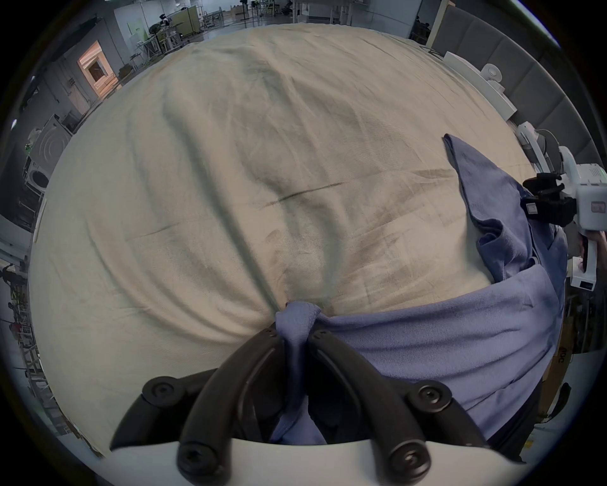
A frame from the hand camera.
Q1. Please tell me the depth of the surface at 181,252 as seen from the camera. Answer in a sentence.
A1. Along the camera's viewing axis, the surface at 181,252 is 3.6 inches out.

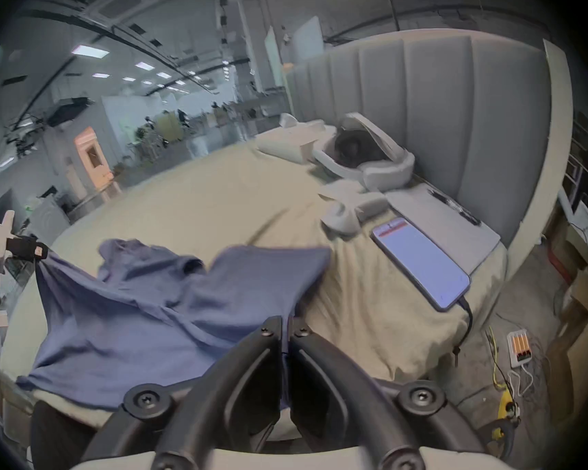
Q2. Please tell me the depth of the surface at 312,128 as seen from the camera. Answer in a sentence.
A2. Along the camera's viewing axis, the surface at 312,128 is 23.9 inches out.

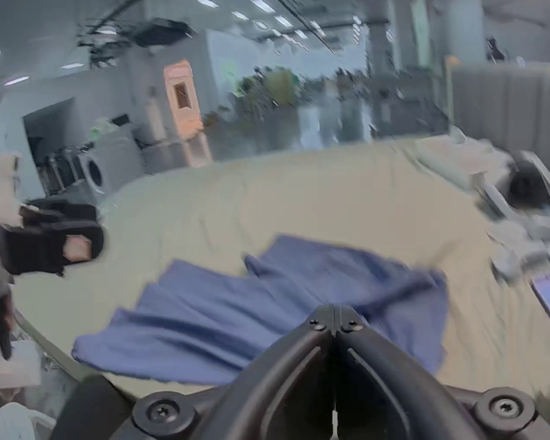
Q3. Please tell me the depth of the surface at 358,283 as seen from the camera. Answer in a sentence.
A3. Along the camera's viewing axis, the surface at 358,283 is 15.1 inches out.

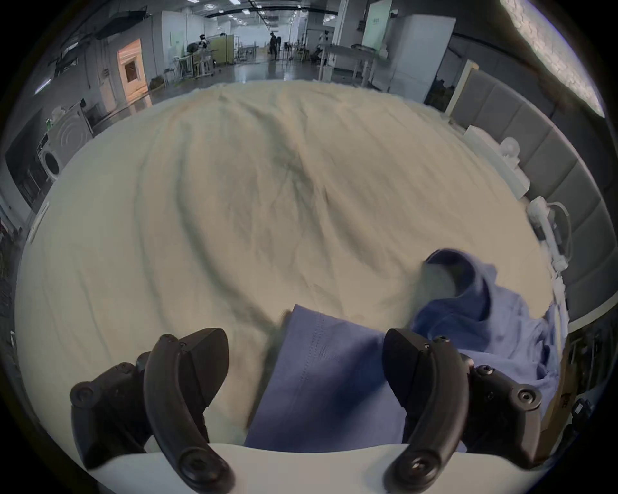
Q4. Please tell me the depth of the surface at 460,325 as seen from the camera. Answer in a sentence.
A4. Along the camera's viewing axis, the surface at 460,325 is 4.2 inches out.

